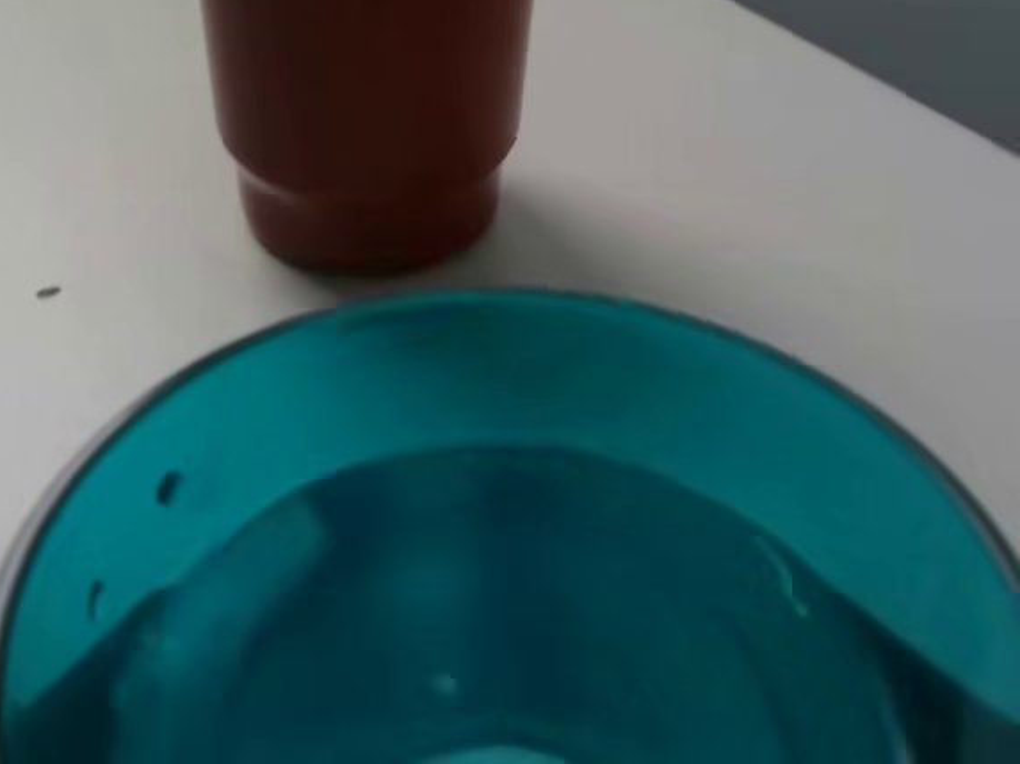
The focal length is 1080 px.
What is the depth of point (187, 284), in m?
0.27
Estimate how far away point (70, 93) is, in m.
0.33
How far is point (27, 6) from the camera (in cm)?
37.4
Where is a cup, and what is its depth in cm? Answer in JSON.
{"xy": [365, 29], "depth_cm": 22.6}
